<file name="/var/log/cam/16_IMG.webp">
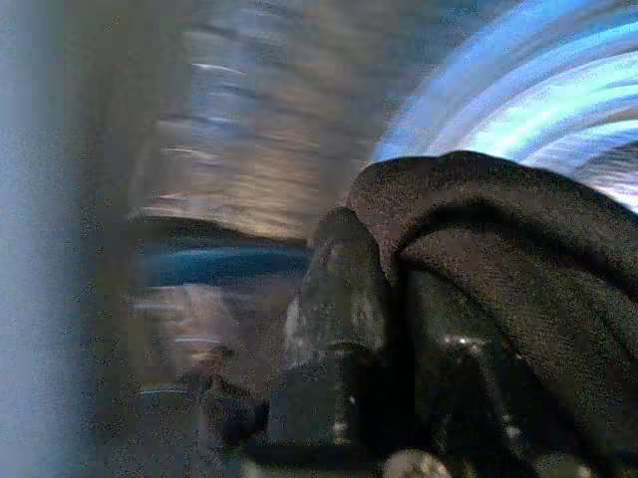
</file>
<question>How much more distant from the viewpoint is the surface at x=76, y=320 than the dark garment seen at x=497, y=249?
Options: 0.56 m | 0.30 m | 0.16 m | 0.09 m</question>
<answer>0.09 m</answer>
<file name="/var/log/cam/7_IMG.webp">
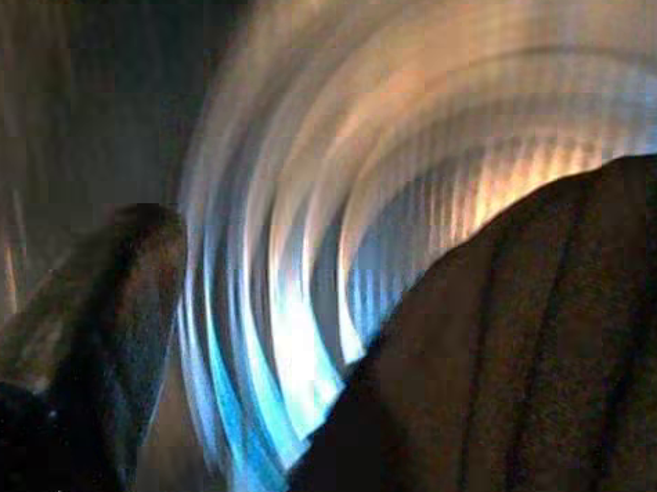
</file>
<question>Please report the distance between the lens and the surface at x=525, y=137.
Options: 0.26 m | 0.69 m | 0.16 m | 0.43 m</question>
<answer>0.43 m</answer>
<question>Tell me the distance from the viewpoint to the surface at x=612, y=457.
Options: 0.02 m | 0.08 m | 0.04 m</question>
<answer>0.08 m</answer>
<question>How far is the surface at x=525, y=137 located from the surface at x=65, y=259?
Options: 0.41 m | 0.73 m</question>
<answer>0.41 m</answer>
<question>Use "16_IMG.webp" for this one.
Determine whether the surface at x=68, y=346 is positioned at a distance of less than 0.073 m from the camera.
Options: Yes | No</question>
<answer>No</answer>
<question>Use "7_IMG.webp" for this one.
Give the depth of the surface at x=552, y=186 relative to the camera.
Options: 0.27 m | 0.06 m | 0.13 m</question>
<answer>0.13 m</answer>
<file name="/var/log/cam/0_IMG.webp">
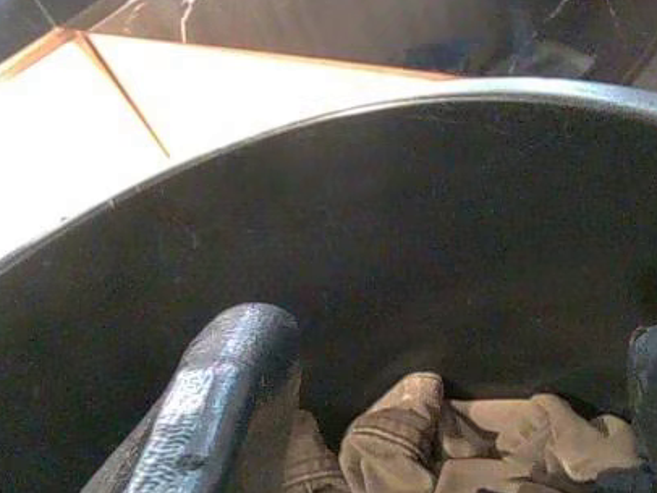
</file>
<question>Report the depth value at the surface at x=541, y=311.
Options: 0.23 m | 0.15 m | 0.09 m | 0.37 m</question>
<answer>0.23 m</answer>
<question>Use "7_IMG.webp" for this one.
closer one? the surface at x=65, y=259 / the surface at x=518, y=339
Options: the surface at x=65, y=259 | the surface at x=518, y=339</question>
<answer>the surface at x=65, y=259</answer>
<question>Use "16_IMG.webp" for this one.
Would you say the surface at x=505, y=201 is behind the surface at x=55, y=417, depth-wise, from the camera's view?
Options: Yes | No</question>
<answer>No</answer>
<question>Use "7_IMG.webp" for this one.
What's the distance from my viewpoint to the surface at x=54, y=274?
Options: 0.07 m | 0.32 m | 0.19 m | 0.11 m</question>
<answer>0.07 m</answer>
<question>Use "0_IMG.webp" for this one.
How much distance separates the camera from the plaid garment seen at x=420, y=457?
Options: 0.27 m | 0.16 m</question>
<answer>0.27 m</answer>
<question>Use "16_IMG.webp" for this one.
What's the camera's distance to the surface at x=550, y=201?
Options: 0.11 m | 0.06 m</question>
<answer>0.06 m</answer>
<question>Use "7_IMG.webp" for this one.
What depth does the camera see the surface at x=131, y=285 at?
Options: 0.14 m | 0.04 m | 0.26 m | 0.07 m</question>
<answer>0.07 m</answer>
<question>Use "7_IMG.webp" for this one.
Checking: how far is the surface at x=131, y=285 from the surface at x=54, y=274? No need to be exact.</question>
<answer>0.01 m.</answer>
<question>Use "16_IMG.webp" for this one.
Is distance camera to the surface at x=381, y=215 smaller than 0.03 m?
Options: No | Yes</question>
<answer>No</answer>
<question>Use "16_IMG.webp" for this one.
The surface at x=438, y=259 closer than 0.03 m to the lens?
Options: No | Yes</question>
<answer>No</answer>
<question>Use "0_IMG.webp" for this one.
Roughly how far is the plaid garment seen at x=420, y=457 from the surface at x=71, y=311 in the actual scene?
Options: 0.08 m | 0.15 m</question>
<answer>0.15 m</answer>
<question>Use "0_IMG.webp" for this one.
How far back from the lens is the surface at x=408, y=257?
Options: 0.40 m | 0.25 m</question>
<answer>0.25 m</answer>
